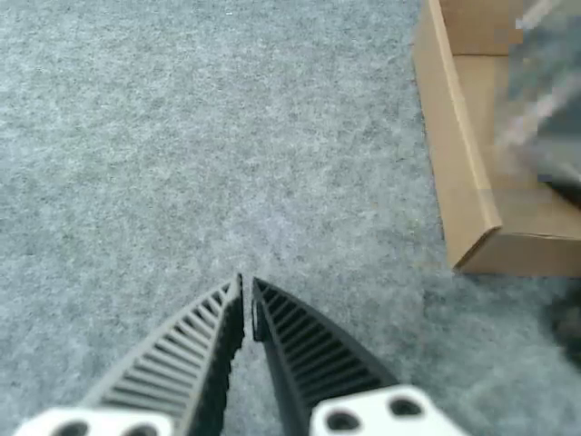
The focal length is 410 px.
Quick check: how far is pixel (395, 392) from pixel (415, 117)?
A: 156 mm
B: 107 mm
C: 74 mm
A
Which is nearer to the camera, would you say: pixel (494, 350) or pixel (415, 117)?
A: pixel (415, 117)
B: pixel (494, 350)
B
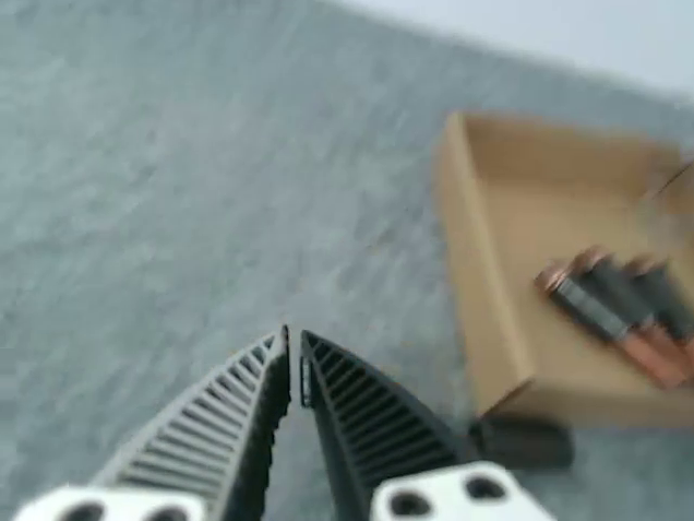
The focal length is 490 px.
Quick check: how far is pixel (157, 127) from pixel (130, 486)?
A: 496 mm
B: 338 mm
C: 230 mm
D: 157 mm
C
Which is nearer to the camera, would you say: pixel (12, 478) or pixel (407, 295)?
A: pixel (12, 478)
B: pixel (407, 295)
A
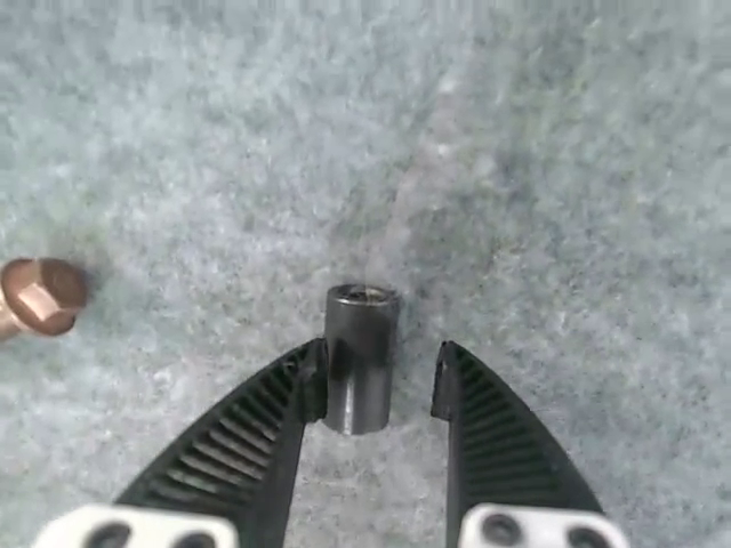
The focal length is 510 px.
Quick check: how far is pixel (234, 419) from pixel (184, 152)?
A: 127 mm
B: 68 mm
B
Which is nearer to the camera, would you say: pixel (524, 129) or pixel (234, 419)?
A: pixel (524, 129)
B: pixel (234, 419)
B
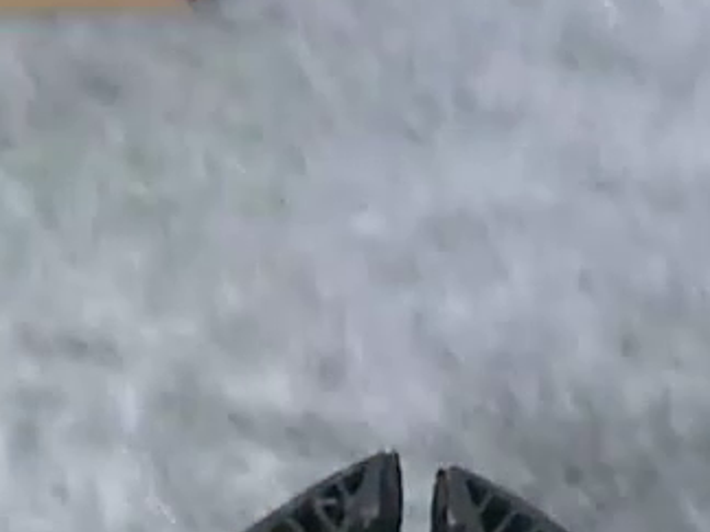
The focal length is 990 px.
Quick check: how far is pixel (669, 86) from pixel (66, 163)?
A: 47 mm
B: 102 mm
B
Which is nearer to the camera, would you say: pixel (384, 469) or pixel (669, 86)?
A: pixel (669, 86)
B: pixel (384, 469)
B
